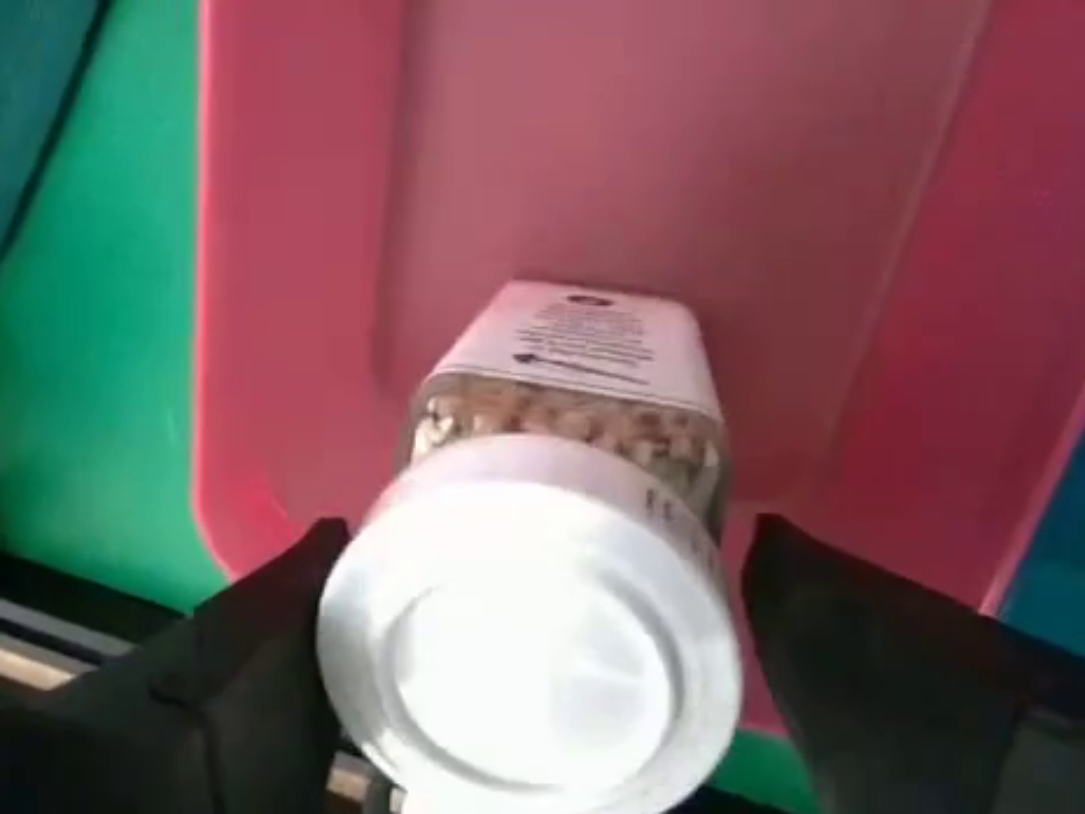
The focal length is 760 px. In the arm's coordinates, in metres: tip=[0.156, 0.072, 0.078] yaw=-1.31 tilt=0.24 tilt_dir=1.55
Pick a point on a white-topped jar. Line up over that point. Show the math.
White-topped jar: at (542, 619)
Going straight down, the gripper lands at: (550, 559)
Gap right in the picture ≈ 0.004 m
Gap up in the picture ≈ 0.009 m (measured in the arm's xy plane; from this camera angle, the point appears below the landing spot)
Picture right, in the arm's axes = (cos(yaw), sin(yaw)) = (cos(-1.31), sin(-1.31)) = (0.258, -0.966)
Picture up, in the arm's axes = (-sin(yaw), cos(yaw)) = (0.966, 0.258)
Move = gap right × picture right + gap up × picture up = 0.004 × (0.258, -0.966) + 0.009 × (0.966, 0.258) = (0.010, -0.002) m
Target = tip + move = (0.156, 0.072) + (0.010, -0.002) = (0.166, 0.070) m
Distance to move = √(0.010² + (-0.002)²) = 0.010 m
Lined up before the move (within 0.02 m)? 0.010 < 0.02, so yes
